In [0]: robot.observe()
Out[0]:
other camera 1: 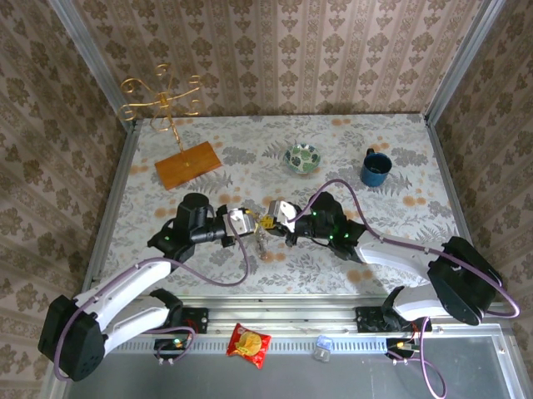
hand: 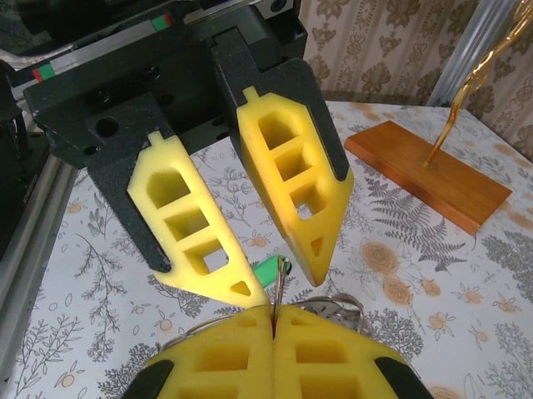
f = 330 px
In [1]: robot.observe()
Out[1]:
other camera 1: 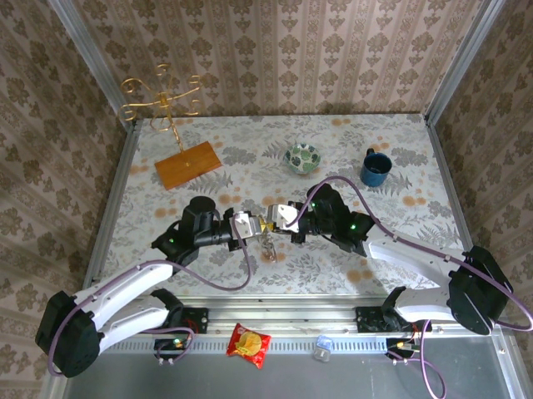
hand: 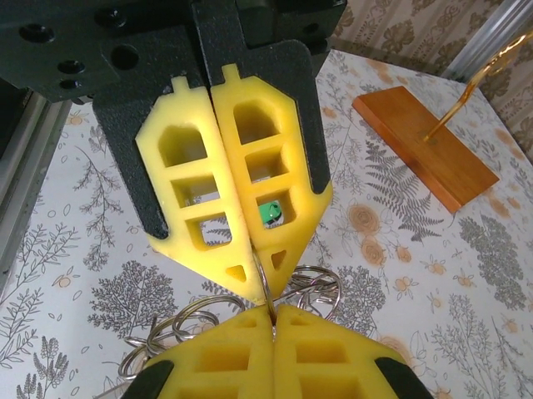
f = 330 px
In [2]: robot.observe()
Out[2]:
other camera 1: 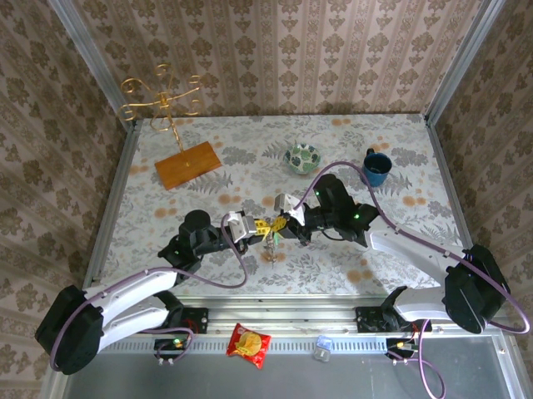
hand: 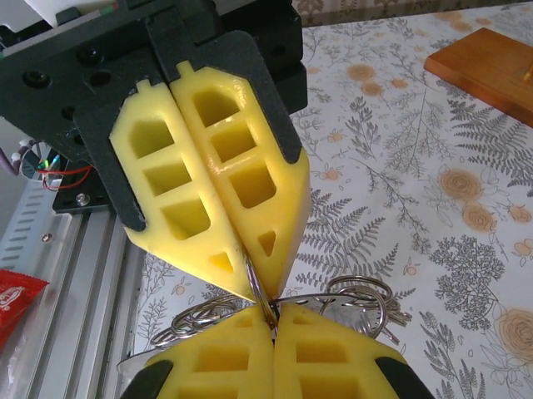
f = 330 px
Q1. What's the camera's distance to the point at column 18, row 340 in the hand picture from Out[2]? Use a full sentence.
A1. The camera depth at the point at column 18, row 340 in the hand picture from Out[2] is 27.0 cm.

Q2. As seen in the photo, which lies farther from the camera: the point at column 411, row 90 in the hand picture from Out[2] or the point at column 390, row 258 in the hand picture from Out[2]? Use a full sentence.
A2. In terms of distance to the camera, between the point at column 411, row 90 in the hand picture from Out[2] and the point at column 390, row 258 in the hand picture from Out[2] the larger belongs to the point at column 411, row 90 in the hand picture from Out[2].

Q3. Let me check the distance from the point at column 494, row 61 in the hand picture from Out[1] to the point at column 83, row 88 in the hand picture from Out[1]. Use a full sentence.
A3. Taking depth into account, the point at column 494, row 61 in the hand picture from Out[1] and the point at column 83, row 88 in the hand picture from Out[1] are 42.1 cm apart.

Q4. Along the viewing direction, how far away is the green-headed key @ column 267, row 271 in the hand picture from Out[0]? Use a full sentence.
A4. The distance between the lens and the green-headed key @ column 267, row 271 in the hand picture from Out[0] is 30.6 cm.

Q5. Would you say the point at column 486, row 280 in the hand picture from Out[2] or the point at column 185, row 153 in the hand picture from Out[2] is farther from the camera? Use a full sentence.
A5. Of the point at column 486, row 280 in the hand picture from Out[2] and the point at column 185, row 153 in the hand picture from Out[2], the more distant from the viewpoint is the point at column 486, row 280 in the hand picture from Out[2].

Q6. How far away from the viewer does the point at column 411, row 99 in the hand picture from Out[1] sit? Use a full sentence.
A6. In camera coordinates, the point at column 411, row 99 in the hand picture from Out[1] has a depth of 52.1 cm.

